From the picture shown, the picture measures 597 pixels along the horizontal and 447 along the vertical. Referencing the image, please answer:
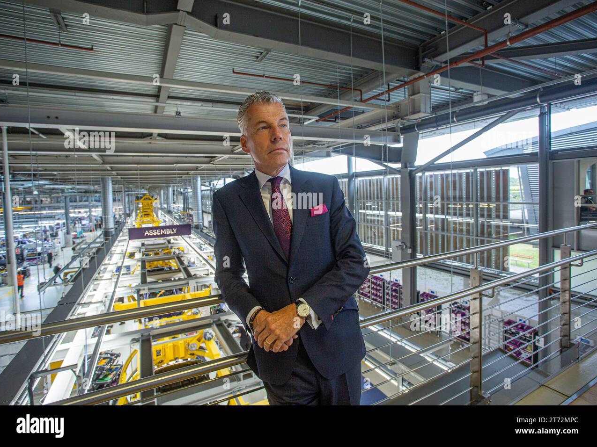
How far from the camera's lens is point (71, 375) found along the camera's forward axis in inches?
130

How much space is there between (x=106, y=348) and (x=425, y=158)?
9199 millimetres

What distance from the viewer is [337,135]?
5.39 meters

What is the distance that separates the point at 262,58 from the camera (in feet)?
13.2

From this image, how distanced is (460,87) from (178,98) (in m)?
4.78

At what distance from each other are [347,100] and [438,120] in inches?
93.4

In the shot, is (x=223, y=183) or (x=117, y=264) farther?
(x=223, y=183)

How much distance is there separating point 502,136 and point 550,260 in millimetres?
3381

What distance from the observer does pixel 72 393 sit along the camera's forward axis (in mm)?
3375

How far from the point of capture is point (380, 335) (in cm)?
680

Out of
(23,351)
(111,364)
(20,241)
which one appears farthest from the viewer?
(111,364)

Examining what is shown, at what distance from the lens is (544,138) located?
6.20 m

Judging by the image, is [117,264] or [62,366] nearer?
[62,366]

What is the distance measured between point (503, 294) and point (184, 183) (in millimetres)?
13426

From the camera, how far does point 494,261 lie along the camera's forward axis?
921 cm

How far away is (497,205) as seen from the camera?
861 centimetres

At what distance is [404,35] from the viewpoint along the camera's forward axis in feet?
12.4

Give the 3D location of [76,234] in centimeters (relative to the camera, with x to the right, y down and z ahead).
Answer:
(-583, 29, 800)

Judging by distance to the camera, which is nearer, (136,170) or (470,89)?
(470,89)

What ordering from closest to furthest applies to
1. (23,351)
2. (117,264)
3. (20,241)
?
1. (23,351)
2. (20,241)
3. (117,264)

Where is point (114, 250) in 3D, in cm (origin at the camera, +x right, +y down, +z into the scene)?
(-482, 72, 797)

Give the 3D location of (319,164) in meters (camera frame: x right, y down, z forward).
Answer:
(0.68, -1.90, 9.81)

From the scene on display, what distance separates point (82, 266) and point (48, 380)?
2748mm
